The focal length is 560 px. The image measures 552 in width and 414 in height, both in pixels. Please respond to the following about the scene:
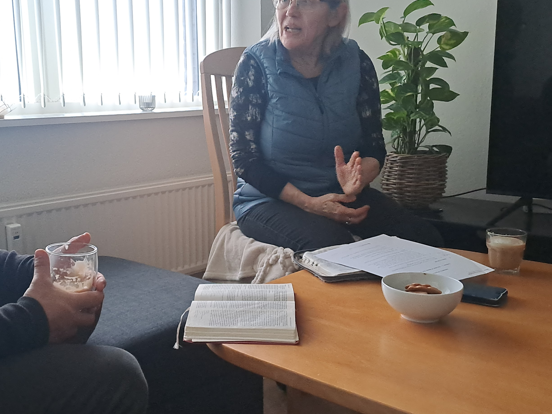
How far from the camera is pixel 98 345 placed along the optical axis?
0.99m

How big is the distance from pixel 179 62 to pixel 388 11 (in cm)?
98

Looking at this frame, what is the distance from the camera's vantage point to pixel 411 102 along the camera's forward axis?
81.3 inches

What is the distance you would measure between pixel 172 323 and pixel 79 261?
16.2 inches

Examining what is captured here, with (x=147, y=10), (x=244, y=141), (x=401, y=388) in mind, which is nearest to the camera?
(x=401, y=388)

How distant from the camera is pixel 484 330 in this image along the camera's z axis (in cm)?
92

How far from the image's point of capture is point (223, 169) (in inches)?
78.9

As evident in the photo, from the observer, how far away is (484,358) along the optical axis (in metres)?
0.82

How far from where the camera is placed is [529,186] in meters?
2.07

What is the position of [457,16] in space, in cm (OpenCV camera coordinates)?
(74, -78, 240)

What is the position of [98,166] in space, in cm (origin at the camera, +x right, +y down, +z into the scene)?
(-68, -15, 208)

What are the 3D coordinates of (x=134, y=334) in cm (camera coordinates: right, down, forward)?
(-31, 28, 119)

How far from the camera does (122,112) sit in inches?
85.7

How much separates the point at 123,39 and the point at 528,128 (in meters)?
1.54

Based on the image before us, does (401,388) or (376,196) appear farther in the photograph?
(376,196)

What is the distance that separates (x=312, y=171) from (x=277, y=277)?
16.1 inches

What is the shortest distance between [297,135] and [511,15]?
860 millimetres

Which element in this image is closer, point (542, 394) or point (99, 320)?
point (542, 394)

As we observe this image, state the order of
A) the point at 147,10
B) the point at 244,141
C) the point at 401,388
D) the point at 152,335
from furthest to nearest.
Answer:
the point at 147,10 → the point at 244,141 → the point at 152,335 → the point at 401,388

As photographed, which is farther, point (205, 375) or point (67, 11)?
point (67, 11)

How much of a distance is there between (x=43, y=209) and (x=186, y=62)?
99cm

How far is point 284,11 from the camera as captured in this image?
1.82 metres

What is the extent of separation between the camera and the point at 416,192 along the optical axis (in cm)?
214
